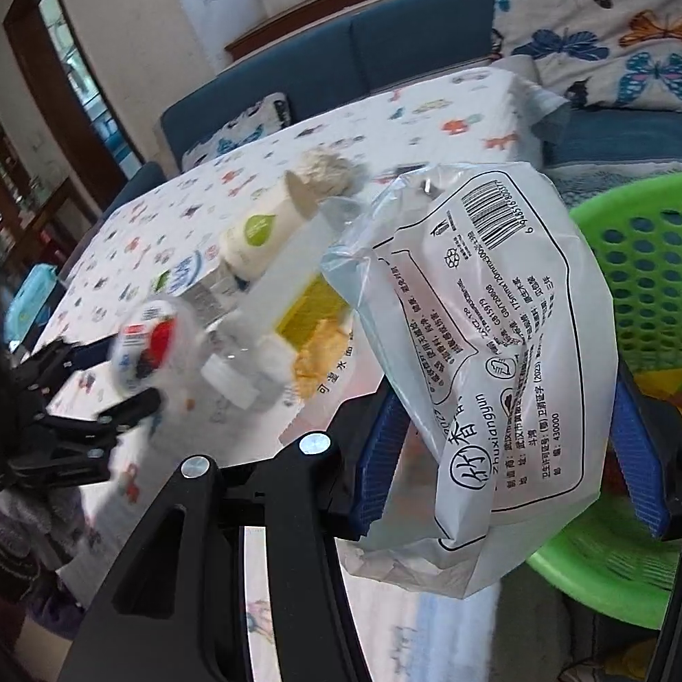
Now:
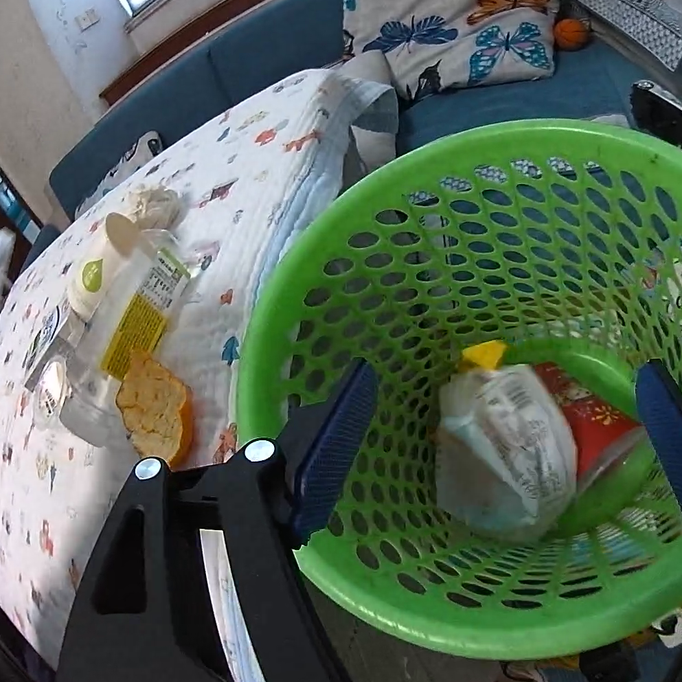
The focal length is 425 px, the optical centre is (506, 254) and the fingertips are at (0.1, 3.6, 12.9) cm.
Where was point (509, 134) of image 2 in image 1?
out of view
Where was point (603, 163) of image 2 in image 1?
out of view
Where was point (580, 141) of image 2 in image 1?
out of view
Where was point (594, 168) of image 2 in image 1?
out of view
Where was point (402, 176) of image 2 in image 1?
[633, 201]
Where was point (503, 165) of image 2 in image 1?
out of view
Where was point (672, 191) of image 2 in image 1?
out of view
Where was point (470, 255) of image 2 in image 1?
[660, 282]
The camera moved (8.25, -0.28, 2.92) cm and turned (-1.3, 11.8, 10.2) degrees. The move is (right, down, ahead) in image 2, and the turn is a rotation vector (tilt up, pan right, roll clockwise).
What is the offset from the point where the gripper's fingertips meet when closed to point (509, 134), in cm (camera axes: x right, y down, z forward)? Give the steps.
In image 1: out of view, so can't triangulate
Depth ≈ 24.9 cm
Right of the camera ≈ 0.2 cm
Down from the camera ≈ -7.2 cm
From the fingertips = (right, down, depth) - fingertips = (0.2, -7.2, 24.9) - (0.1, 3.6, 12.9) = (0.1, -10.8, 12.0) cm
Would closing now pinch that exact spot? no
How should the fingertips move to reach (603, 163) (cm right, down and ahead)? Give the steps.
In image 1: out of view, so can't triangulate
Depth ≈ 23.8 cm
Right of the camera ≈ 5.6 cm
Down from the camera ≈ -5.3 cm
From the fingertips = (right, down, depth) - fingertips = (5.6, -5.3, 23.8) - (0.1, 3.6, 12.9) = (5.5, -8.9, 10.9) cm
Would closing now pinch that exact spot? no
